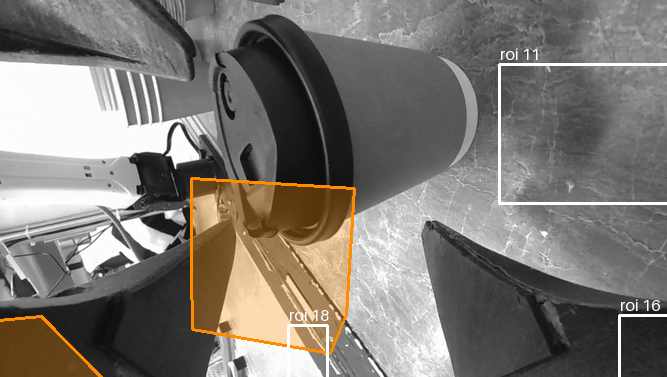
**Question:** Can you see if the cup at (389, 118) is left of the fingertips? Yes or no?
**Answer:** no

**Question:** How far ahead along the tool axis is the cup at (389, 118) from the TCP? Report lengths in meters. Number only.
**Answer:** 0.016

